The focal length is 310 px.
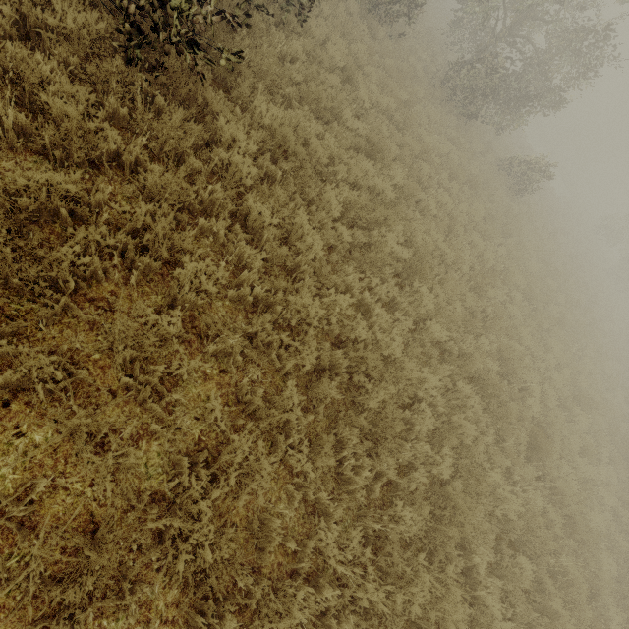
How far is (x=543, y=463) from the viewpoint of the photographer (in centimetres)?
749

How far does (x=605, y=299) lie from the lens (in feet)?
84.6

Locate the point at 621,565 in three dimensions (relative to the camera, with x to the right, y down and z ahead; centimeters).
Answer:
(800, 654, 819)

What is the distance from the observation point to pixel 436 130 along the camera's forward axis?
13.2 meters

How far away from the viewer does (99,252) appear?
137 inches

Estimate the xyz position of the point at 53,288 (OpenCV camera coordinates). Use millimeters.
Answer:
(-2559, -255, 3084)

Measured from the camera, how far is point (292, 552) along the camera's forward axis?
3.55 metres

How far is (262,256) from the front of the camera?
4363 millimetres

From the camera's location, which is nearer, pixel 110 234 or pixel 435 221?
pixel 110 234

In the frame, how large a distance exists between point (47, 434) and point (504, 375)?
9.51 metres

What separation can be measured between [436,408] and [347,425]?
2427 millimetres

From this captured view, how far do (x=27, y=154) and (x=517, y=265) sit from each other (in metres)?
15.1

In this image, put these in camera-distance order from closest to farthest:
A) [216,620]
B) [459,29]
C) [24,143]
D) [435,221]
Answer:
[216,620] < [24,143] < [435,221] < [459,29]

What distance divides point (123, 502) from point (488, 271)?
1041cm

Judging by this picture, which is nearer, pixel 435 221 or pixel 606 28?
pixel 435 221

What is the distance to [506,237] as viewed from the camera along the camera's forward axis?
47.8ft

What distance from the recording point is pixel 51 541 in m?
2.34

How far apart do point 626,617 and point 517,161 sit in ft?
63.3

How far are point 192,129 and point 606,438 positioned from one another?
14.5 metres

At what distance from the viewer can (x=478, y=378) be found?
7.70m

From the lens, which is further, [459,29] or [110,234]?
[459,29]

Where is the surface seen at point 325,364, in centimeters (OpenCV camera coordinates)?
(16, 72, 457)

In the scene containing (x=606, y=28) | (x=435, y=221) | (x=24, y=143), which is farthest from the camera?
(x=606, y=28)
